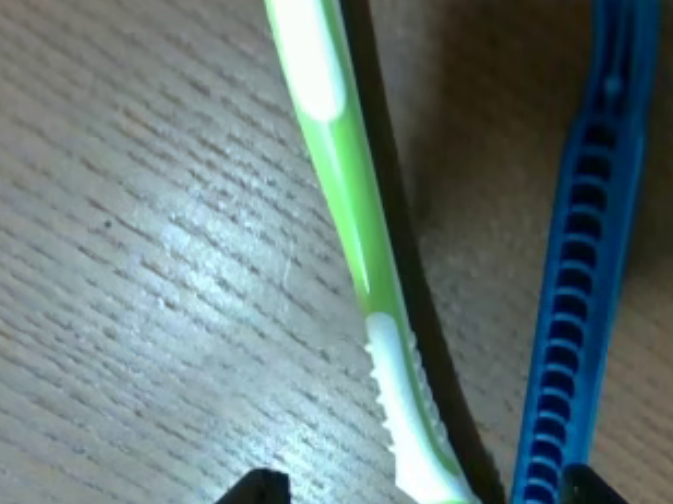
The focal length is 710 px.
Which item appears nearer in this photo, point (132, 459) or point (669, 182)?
point (669, 182)

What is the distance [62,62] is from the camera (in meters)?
0.114

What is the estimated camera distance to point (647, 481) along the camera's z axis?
4.85 inches

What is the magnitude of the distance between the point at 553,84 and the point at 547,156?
11mm

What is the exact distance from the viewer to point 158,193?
4.70 inches

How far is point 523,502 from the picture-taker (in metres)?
0.119

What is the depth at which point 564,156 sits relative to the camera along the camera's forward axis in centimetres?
10.2

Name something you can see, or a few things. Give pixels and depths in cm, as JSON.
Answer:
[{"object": "green toothbrush", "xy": [335, 142], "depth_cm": 10.2}]

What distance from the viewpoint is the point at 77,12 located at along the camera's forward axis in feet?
0.365

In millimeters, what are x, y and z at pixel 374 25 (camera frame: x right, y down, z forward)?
(6, -33, 104)

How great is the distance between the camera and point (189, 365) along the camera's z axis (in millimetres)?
130

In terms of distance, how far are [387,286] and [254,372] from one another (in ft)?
0.111

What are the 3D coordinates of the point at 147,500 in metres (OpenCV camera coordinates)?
(-0.036, 0.049, 0.142)

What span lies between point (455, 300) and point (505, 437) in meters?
0.028

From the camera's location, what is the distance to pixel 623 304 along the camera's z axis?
11.3 centimetres

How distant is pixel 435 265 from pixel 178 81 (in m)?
0.050

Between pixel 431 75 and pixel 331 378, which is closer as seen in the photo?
pixel 431 75
